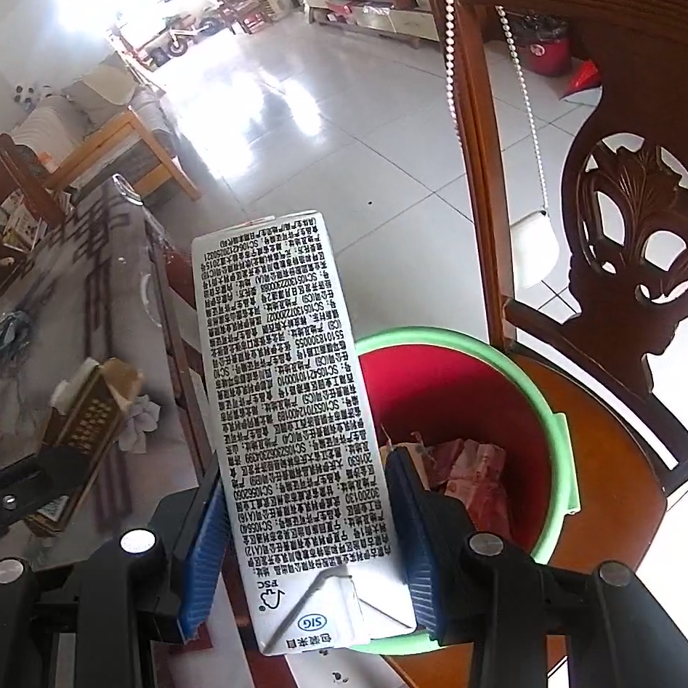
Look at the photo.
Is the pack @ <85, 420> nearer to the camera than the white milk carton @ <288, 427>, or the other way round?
white milk carton

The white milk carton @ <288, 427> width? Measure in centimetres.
3.6

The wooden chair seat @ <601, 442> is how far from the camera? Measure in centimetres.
46.4

